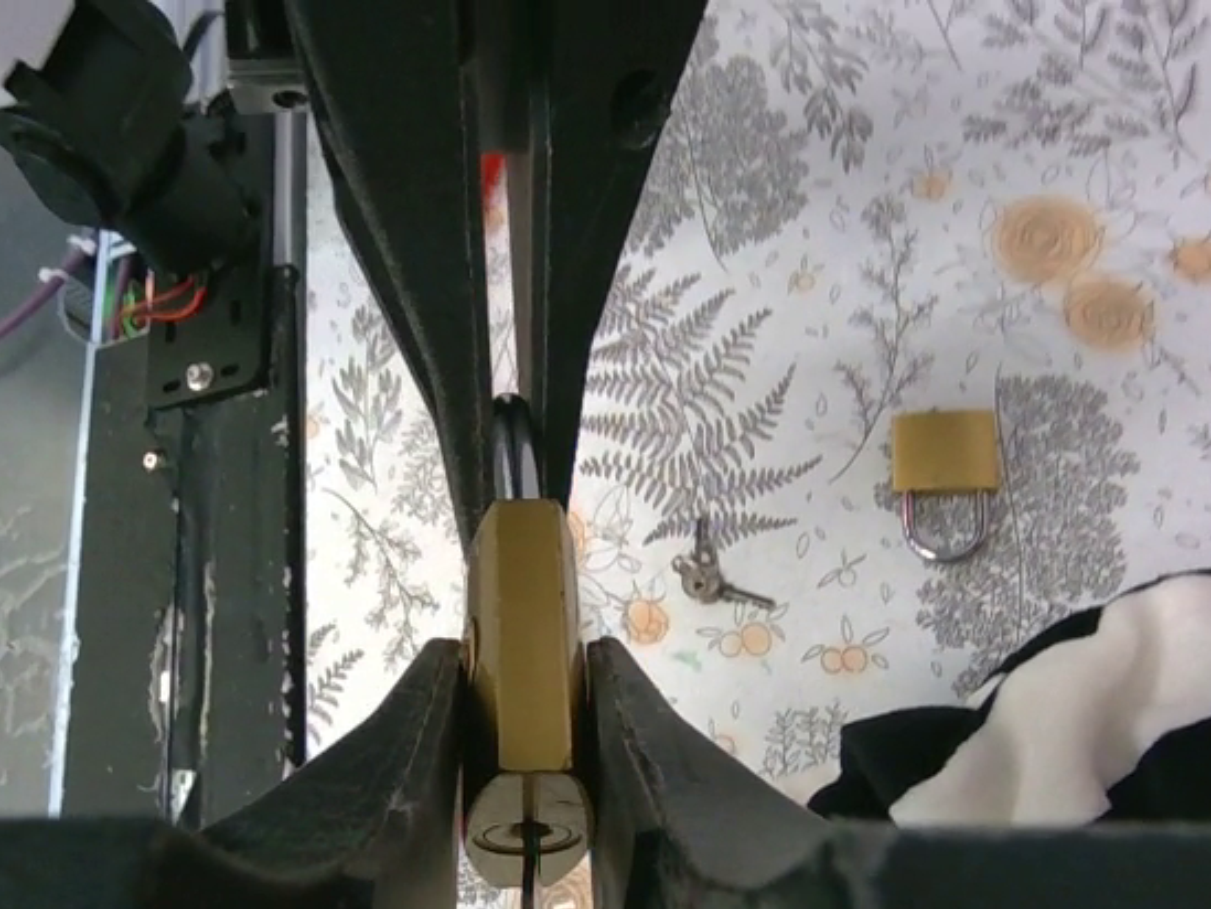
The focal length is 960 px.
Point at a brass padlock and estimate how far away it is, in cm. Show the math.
Position in the image: (942, 442)
Edges: (946, 411), (946, 561)
Span in the image = 561 - 411 = 150 px
Real span ≈ 5.6 cm
Depth = focal length × real span / span in the image = 960 × 5.6 / 150 = 35.8 cm
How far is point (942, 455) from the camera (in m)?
0.354
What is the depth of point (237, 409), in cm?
48.3
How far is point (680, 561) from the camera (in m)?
0.386
